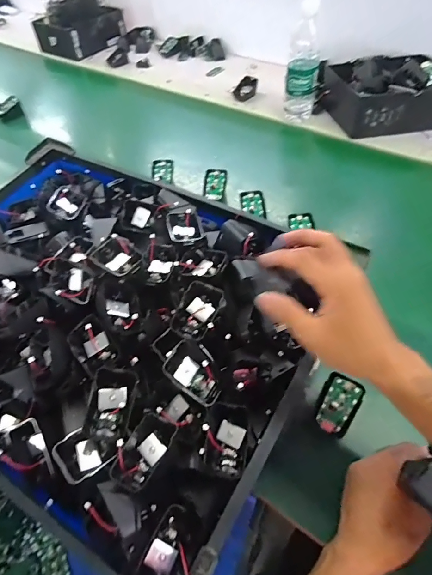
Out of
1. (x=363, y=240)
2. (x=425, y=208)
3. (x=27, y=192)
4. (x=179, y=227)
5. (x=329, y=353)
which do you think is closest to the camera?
(x=329, y=353)

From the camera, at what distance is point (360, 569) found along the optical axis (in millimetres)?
335

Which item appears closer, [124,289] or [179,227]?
[124,289]

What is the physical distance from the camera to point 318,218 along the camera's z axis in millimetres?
882

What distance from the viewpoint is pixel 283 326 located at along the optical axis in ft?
1.090

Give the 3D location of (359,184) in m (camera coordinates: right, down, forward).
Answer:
(0.312, -0.225, 0.810)

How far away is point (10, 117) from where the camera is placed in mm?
976

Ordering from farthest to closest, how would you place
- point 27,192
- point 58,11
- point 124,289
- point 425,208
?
1. point 58,11
2. point 425,208
3. point 27,192
4. point 124,289

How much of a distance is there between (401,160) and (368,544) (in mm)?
683

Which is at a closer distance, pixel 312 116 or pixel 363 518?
pixel 363 518

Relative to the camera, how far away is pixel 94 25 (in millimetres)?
1207

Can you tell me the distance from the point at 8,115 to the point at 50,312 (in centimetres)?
78.0

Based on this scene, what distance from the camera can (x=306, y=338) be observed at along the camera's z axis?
12.78 inches

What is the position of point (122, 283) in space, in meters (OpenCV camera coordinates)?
(-0.116, -0.005, 0.455)

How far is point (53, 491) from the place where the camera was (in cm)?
39.3

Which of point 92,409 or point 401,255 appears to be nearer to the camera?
point 92,409

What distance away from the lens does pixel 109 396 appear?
0.385m

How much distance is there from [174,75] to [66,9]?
1.508ft

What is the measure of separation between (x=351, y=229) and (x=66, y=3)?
113.1 centimetres

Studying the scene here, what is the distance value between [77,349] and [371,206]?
0.681 m

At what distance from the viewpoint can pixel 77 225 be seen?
0.577 metres

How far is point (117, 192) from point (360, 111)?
0.530 meters

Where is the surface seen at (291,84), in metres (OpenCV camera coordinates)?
(0.166, -0.451, 0.816)
